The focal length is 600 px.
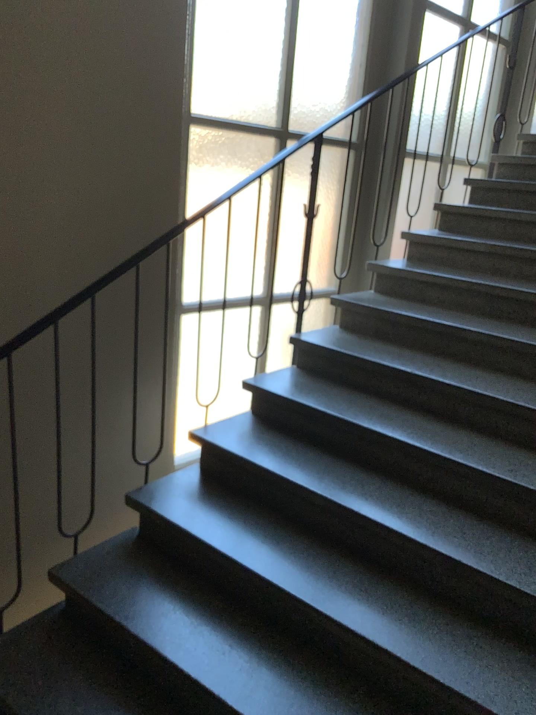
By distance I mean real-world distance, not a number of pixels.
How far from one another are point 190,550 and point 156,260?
3.78ft

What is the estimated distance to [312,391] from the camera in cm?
265

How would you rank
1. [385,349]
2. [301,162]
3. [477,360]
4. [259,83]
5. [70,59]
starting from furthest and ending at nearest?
[301,162] > [259,83] > [385,349] > [477,360] > [70,59]

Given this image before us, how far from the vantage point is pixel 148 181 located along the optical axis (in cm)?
237

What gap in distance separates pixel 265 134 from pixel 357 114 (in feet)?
1.59

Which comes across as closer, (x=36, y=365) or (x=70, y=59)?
(x=70, y=59)

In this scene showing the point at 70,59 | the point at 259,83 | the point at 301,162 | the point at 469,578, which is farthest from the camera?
the point at 301,162

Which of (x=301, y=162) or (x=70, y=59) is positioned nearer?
(x=70, y=59)

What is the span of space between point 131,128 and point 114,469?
1.39 metres

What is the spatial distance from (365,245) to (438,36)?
1.32 meters

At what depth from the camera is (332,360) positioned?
8.95 feet

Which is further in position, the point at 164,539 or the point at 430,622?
the point at 164,539

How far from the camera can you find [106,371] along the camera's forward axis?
2439mm

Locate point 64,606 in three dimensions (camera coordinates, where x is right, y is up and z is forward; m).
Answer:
(-0.69, -0.87, 2.05)

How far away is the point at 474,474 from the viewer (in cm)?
203

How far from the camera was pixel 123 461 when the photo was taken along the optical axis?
8.57 feet

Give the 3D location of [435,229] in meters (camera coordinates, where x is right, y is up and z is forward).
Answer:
(0.99, 0.71, 3.52)

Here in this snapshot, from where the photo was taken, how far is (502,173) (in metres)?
3.67

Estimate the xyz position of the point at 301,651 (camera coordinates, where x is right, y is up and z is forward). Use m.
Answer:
(0.10, -0.88, 1.76)

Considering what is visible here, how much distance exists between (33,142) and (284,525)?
5.14 ft

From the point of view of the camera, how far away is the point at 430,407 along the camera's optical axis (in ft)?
8.02

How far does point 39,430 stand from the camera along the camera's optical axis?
2.21 meters

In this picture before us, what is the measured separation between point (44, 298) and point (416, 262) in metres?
2.07
